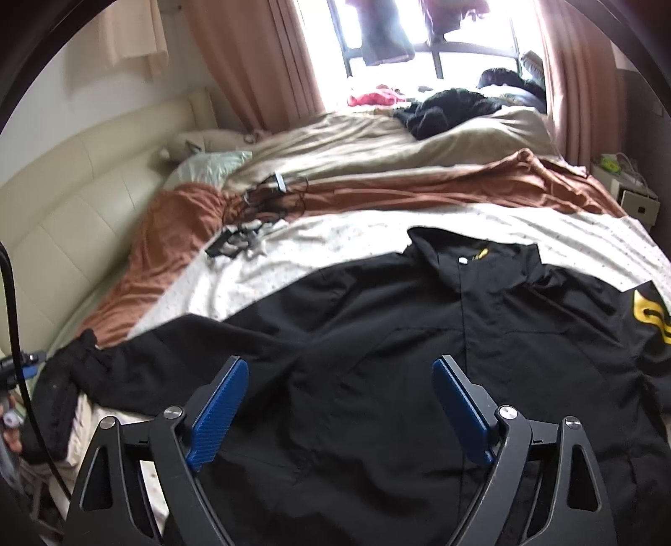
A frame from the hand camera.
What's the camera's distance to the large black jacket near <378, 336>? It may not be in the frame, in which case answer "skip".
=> Maybe 29.6 centimetres.
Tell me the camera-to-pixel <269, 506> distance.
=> Maybe 16.4 centimetres.
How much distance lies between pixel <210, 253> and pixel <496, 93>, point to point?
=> 163.4 centimetres or so.
